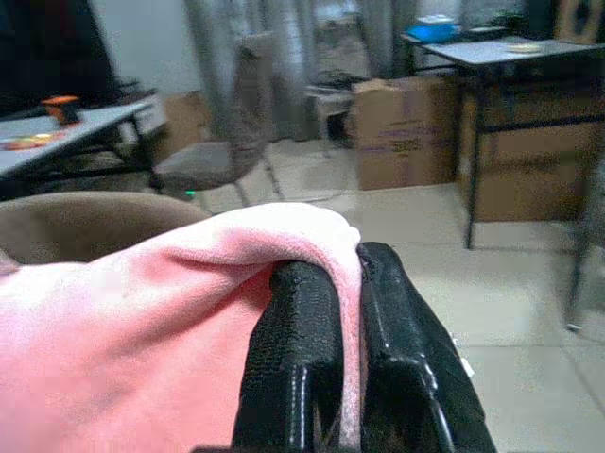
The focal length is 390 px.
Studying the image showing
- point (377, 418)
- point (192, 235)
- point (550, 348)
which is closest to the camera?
point (377, 418)

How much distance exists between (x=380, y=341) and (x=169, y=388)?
0.220ft

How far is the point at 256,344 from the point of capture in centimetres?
6.5

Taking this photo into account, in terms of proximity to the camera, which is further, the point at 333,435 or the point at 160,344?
the point at 160,344

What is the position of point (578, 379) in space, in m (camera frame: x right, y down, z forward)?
(0.690, 0.392, 0.974)

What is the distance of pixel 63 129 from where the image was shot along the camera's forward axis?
1174 mm

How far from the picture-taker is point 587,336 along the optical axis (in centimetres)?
106.7

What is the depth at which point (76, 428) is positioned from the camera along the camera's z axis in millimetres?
107

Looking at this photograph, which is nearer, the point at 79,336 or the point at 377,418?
the point at 377,418

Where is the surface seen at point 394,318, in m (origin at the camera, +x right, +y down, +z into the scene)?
(0.015, 0.016, 0.065)

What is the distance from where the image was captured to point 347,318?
0.07 meters

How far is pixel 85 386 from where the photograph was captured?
0.11 m

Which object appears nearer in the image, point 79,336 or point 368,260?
point 368,260

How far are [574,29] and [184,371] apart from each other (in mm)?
1548

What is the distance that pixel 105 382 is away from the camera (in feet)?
0.35

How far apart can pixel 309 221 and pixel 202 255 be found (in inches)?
1.14

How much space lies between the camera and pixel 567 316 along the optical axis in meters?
1.11

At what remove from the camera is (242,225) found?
8.8 centimetres

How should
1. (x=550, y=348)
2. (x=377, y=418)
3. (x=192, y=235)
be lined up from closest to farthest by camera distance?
(x=377, y=418), (x=192, y=235), (x=550, y=348)

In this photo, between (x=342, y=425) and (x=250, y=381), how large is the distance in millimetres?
19

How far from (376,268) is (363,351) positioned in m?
0.02

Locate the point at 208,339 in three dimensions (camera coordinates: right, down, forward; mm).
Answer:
(-25, 30, 101)

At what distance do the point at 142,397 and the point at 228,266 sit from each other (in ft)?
0.15
